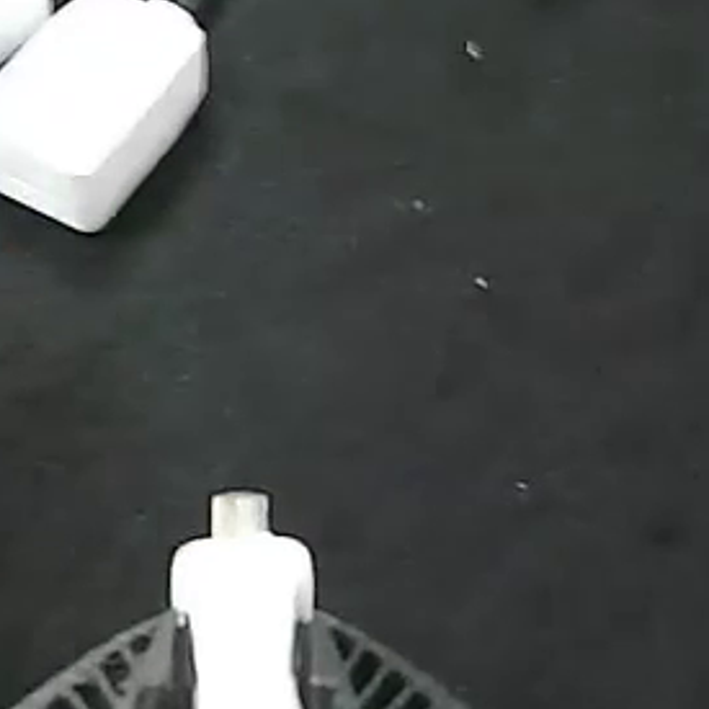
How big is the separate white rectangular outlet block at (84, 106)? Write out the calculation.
Real size ≈ 5.1 cm
Edges: (10, 197), (171, 2)
Apparent size = √((171 − 10)² + (197 − 2)²) = 253 px
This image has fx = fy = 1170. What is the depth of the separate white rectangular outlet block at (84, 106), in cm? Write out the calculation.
Depth = focal length × real size ÷ apparent size = 1170 × 5.1 ÷ 253 = 23.6 cm
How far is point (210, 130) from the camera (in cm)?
24.9
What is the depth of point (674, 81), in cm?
25.5
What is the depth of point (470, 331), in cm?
23.0
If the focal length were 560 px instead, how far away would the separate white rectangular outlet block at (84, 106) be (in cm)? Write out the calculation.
Depth = focal length × real size ÷ apparent size = 560 × 5.1 ÷ 253 = 11.3 cm
